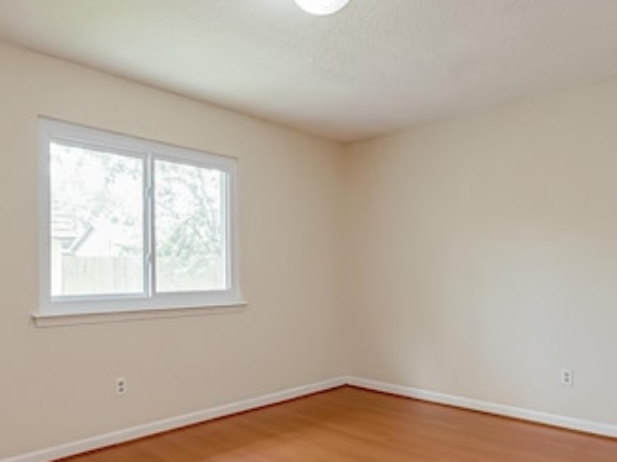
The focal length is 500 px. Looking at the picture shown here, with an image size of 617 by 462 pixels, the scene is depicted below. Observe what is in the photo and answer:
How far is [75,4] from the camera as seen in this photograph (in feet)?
8.73

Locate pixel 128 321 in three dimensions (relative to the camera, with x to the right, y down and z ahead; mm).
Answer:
(-1282, 658, 3503)

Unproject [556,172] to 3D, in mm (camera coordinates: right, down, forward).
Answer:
(1895, -427, 3901)

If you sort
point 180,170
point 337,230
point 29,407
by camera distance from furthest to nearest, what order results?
point 337,230 → point 180,170 → point 29,407

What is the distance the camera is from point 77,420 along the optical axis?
10.4 ft

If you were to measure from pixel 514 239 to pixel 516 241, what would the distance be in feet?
0.08

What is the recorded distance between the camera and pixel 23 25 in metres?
2.87

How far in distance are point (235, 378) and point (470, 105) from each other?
3.03m

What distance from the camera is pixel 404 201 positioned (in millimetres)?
4882

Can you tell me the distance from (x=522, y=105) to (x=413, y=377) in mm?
2553

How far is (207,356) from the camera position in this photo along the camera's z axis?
156 inches

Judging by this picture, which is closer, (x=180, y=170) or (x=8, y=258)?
(x=8, y=258)

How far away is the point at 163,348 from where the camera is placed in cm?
369

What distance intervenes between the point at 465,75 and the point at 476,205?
1181 mm

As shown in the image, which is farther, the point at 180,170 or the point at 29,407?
the point at 180,170

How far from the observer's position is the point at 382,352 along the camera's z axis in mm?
4939

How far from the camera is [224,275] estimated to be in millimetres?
4264

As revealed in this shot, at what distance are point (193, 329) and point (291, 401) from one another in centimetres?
128

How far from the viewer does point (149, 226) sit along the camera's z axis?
3.75 meters

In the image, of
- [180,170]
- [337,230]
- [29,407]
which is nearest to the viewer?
[29,407]

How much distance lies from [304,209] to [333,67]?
1738 mm

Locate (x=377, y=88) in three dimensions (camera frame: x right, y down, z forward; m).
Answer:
(0.51, -1.05, 3.87)
